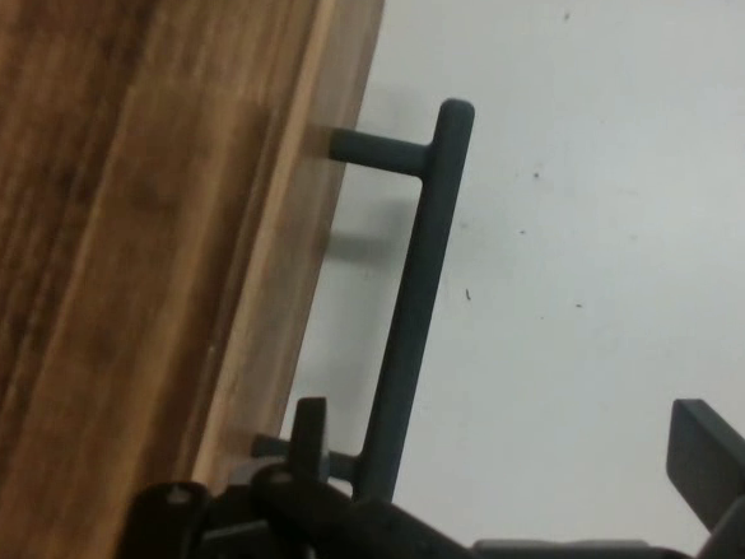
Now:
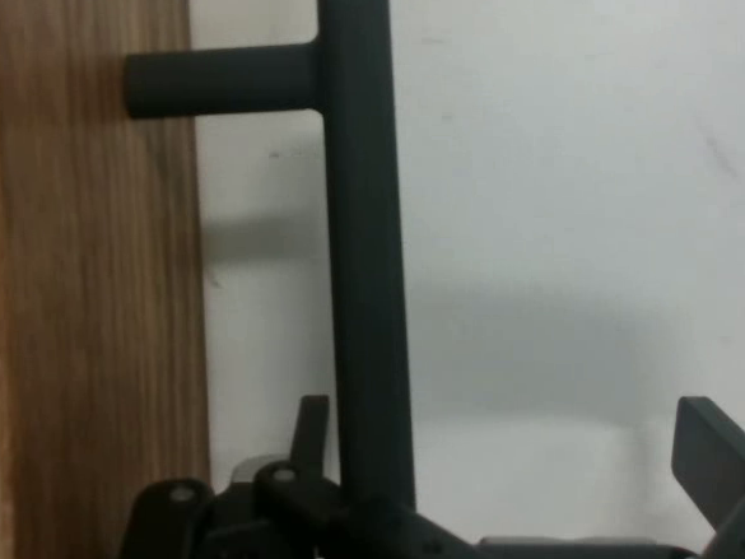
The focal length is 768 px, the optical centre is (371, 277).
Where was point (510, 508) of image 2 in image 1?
[620, 469]
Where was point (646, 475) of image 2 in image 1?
hidden
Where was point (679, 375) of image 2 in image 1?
out of view
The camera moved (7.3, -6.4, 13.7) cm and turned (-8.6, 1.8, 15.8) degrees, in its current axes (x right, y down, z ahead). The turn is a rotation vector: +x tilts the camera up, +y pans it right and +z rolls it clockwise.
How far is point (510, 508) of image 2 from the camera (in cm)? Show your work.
In image 1: (620, 469)
Lens distortion: small
With the camera's turn undone = (620, 469) rotated by (8.6, -1.8, -15.8) degrees = (615, 281)
Disparity in y = 281 - 508 = -227 px
Pixels from centre = 281 - 277 = 4 px
Depth = (focal length × move down - pixels from centre × move ahead) / disparity = (768 × (-6.4) - 4 × 13.7) / (-227) = (-4915.2 - 54.8) / (-227) = -4970 / (-227) = 21.9 cm
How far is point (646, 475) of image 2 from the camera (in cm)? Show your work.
In image 1: hidden, so can't triangulate
Estimated depth ≈ 21.8 cm
